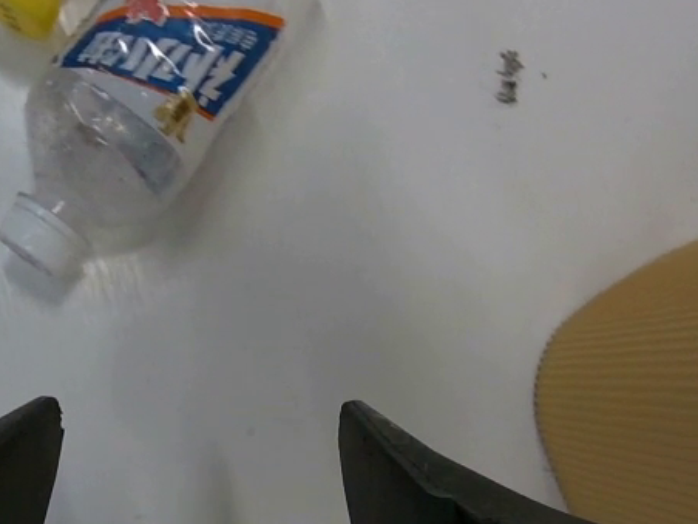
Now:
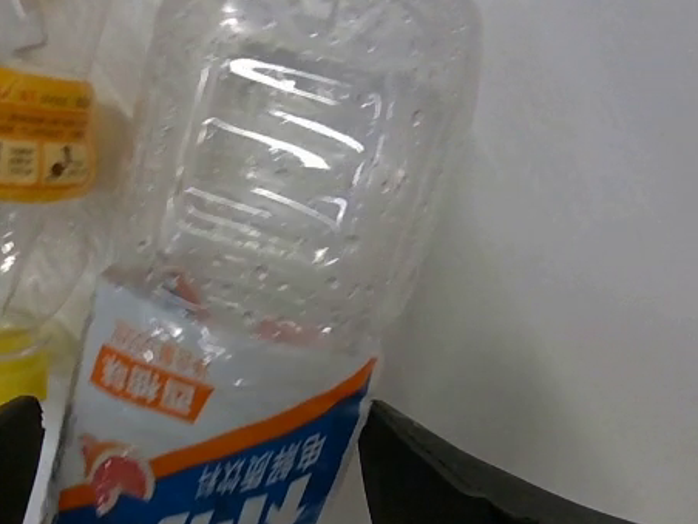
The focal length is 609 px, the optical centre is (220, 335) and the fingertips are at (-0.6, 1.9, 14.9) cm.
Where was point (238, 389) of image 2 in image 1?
out of view
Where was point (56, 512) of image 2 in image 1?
[91, 24]
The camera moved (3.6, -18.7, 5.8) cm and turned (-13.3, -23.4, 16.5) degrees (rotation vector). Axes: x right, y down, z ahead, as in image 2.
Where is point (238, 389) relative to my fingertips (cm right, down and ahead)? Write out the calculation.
Same point in image 1: out of view, so can't triangulate
Depth: about 11.3 cm
Right of the camera = (x - centre x) * depth / focal length = (238 - 220) * 11.3 / 609 = 0.3 cm
Down from the camera = (y - centre y) * depth / focal length = (389 - 335) * 11.3 / 609 = 1.0 cm
Offset = (right, down, depth) - fingertips = (0.3, 1.0, 11.3) - (-0.6, 1.9, 14.9) = (0.9, -0.9, -3.6) cm
Would the fingertips close on that exact spot? no
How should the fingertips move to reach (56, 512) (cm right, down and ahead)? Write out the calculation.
Same point in image 1: (91, 24)
Lens distortion: small
Corrected for the turn = (91, 24) rotated by (13.3, 23.4, -16.5) degrees = (224, -144)
Shift in y = -144 - 512 = -656 px
Pixels from centre = -144 - 335 = -479 px
Depth = (focal length * move down - pixels from centre * move ahead) / shift = (609 * (-18.7) - (-479) * 5.8) / (-656) = (-11388.3 - (-2778.2)) / (-656) = -8610.1 / (-656) = 13.1 cm
Right of the camera = (x - centre x) * depth / focal length = (56 - 220) * 13.1 / 609 = -3.5 cm
Down from the camera = (y - centre y) * depth / focal length = (512 - 335) * 13.1 / 609 = 3.8 cm
Offset = (right, down, depth) - fingertips = (-3.5, 3.8, 13.1) - (-0.6, 1.9, 14.9) = (-2.9, 1.9, -1.8) cm
Would the fingertips close on that exact spot? maybe
